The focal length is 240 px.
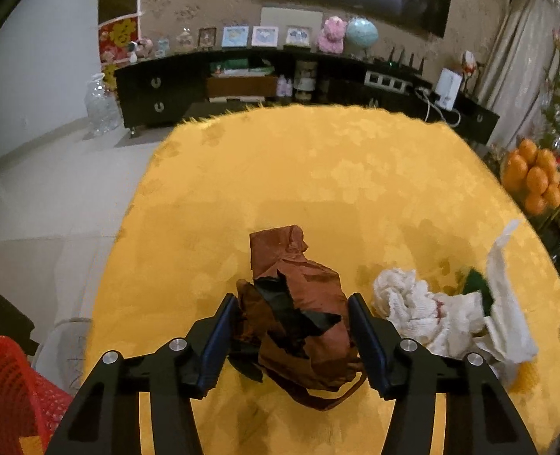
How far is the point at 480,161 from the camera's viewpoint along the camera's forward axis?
37.9 cm

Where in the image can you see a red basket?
(7, 389)

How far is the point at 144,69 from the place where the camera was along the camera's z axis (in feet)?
2.839

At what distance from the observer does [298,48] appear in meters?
0.933

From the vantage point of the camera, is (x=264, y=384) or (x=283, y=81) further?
(x=283, y=81)

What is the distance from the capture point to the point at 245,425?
0.103 metres

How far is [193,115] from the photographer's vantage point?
384 mm

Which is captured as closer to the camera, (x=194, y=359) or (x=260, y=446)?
(x=194, y=359)

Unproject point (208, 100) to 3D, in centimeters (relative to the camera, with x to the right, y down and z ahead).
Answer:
(-38.1, -67.2, 110.4)

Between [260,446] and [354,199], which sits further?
[354,199]

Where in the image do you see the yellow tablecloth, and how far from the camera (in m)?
(330, 168), 0.281 m

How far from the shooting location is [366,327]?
0.272 feet

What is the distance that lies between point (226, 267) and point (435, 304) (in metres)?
0.153

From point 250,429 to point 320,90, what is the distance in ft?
4.426

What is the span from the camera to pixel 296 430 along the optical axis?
0.103 metres

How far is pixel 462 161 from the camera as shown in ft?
1.200

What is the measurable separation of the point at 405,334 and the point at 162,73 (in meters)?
1.324

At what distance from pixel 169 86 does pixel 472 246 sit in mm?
1317

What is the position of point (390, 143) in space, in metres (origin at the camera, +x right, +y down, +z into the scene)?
(0.182, -0.143, 0.356)

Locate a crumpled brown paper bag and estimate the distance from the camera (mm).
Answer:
(291, 253), 108 mm

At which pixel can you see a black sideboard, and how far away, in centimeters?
[166,90], 98.3 centimeters
